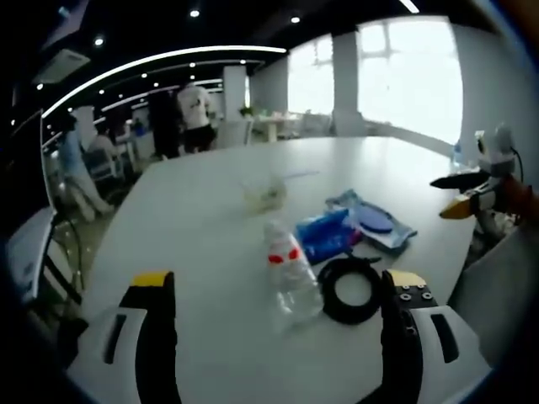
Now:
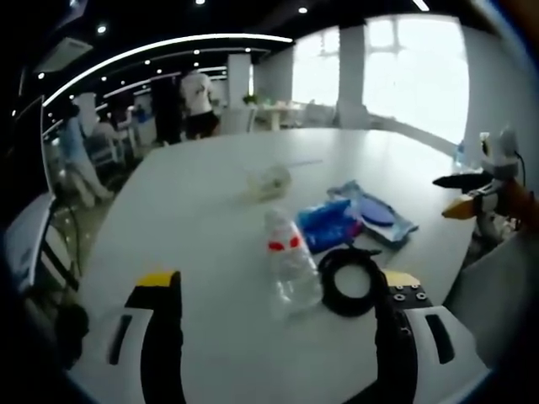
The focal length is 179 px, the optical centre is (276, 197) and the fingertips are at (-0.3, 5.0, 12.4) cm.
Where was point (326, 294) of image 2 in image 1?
[326, 303]
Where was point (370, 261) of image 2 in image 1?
[370, 269]
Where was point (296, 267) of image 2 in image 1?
[296, 278]
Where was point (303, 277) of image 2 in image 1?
[303, 288]
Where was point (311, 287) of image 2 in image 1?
[311, 297]
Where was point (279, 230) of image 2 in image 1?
[278, 243]
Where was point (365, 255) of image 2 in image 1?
[364, 263]
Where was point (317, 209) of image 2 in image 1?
[315, 221]
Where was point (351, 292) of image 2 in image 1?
[352, 300]
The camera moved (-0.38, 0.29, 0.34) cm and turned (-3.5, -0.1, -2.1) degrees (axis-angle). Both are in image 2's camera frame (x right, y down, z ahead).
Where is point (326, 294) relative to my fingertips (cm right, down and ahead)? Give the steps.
Same point in image 1: (326, 303)
Lens distortion: too large to triangulate
Depth ≈ 20.4 cm
Right of the camera ≈ 6.5 cm
Down from the camera ≈ 12.7 cm
Offset = (right, down, depth) − fingertips = (6.5, 12.7, 20.4) − (-0.3, 5.0, 12.4) = (6.8, 7.7, 8.0) cm
Would closing now pinch that exact spot? no
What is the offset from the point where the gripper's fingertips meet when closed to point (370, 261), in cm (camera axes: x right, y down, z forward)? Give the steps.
Same point in image 1: (370, 269)
Lens distortion: too large to triangulate
Depth ≈ 24.0 cm
Right of the camera ≈ 14.6 cm
Down from the camera ≈ 10.0 cm
Offset = (right, down, depth) − fingertips = (14.6, 10.0, 24.0) − (-0.3, 5.0, 12.4) = (14.9, 5.0, 11.6) cm
Would closing now pinch that exact spot? no
